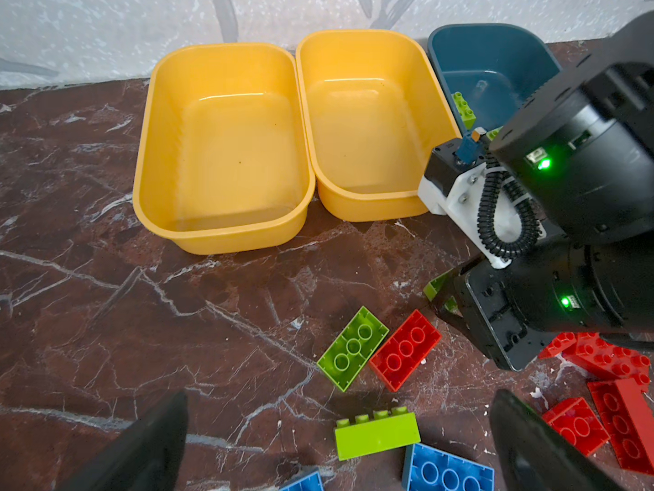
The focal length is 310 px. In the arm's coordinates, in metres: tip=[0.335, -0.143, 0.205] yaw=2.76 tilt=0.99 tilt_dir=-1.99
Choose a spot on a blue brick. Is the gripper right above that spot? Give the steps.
Blue brick: at (447, 479)
Spot straight below the gripper: (320, 420)
Error right in the picture ≈ 0.100 m
Error up in the picture ≈ -0.039 m
Picture right, in the arm's axes = (cos(yaw), sin(yaw)) = (cos(2.76), sin(2.76)) = (-0.928, 0.372)
Picture up, in the arm's axes = (-sin(yaw), cos(yaw)) = (-0.372, -0.928)
Move = error right × picture right + error up × picture up = 0.100 × (-0.928, 0.372) + (-0.039) × (-0.372, -0.928) = (-0.078, 0.073) m
New position = tip + move = (0.335, -0.143) + (-0.078, 0.073) = (0.257, -0.070) m
Length of the move = √((-0.078)² + 0.073²) = 0.107 m
Lined up (within 0.02 m)? 0.107 ≥ 0.02, so no
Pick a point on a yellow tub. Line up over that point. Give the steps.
Yellow tub: at (226, 179)
Spot straight below the gripper: (320, 420)
Error right in the picture ≈ -0.116 m
Error up in the picture ≈ 0.231 m
Picture right, in the arm's axes = (cos(yaw), sin(yaw)) = (cos(2.76), sin(2.76)) = (-0.928, 0.372)
Picture up, in the arm's axes = (-sin(yaw), cos(yaw)) = (-0.372, -0.928)
Move = error right × picture right + error up × picture up = -0.116 × (-0.928, 0.372) + 0.231 × (-0.372, -0.928) = (0.022, -0.258) m
New position = tip + move = (0.335, -0.143) + (0.022, -0.258) = (0.357, -0.401) m
Length of the move = √(0.022² + (-0.258)²) = 0.259 m
Lined up before moving (within 0.02 m)? 0.259 ≥ 0.02, so no
